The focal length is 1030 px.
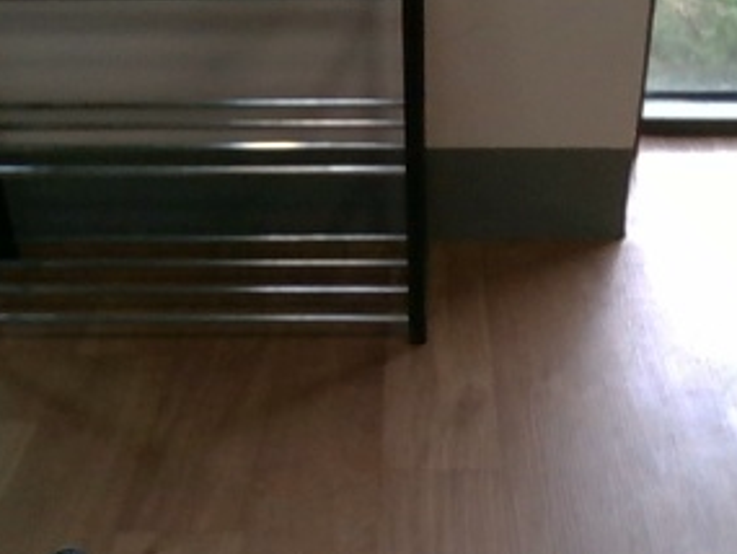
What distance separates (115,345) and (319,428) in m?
0.260

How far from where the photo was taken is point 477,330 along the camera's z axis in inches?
41.48

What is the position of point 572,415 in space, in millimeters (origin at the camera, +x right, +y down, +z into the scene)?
(187, 127, 929)

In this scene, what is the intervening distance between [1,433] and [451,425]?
1.333ft

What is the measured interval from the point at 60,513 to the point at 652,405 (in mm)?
529

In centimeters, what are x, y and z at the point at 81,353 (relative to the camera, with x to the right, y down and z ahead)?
(-28.7, 7.8, 105.2)

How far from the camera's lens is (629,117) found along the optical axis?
3.654ft

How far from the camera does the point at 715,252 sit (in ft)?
3.883

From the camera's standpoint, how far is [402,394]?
3.166 feet

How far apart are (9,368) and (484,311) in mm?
481

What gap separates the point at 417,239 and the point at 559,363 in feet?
0.606

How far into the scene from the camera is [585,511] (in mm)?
818

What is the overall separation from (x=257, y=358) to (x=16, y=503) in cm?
27.0

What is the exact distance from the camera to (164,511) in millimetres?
843

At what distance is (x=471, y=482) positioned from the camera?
2.797ft

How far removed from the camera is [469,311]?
1.084 m

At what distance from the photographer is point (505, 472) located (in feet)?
2.833

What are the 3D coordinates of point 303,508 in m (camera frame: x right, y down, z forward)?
(-0.053, 0.190, 0.836)
